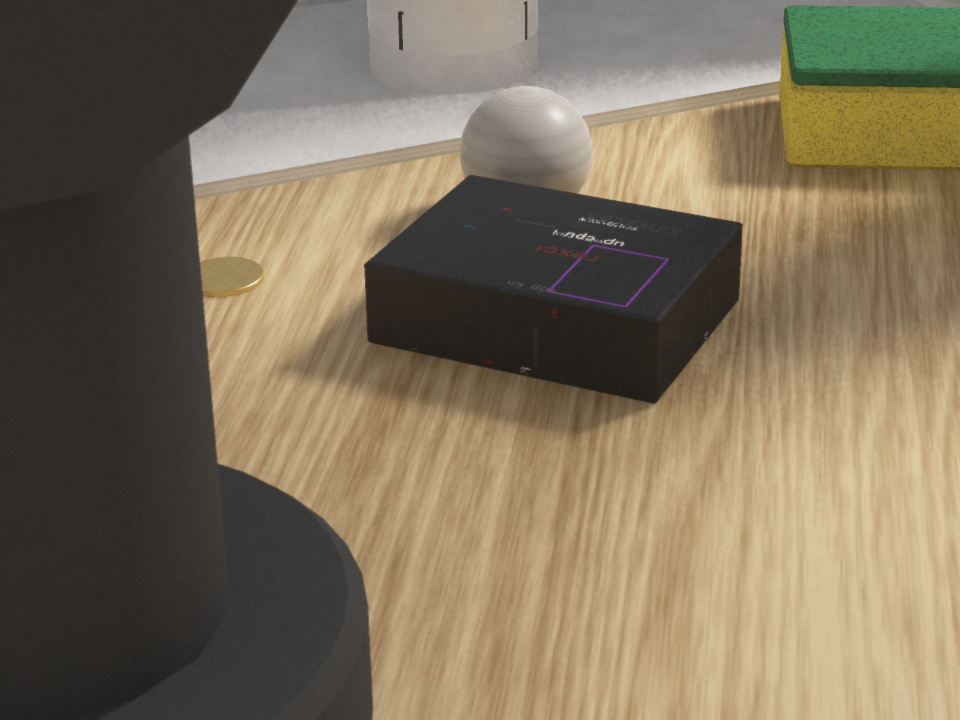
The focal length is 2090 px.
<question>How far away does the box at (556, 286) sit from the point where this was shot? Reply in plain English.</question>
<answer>Maybe 576 millimeters.</answer>
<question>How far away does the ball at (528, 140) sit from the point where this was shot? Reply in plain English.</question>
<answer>Maybe 651 millimeters.</answer>
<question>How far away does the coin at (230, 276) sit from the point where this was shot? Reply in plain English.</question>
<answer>Maybe 640 millimeters.</answer>
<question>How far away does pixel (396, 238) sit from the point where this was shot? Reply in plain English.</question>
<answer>Maybe 605 millimeters.</answer>
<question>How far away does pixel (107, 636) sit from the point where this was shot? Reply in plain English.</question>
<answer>Maybe 394 millimeters.</answer>
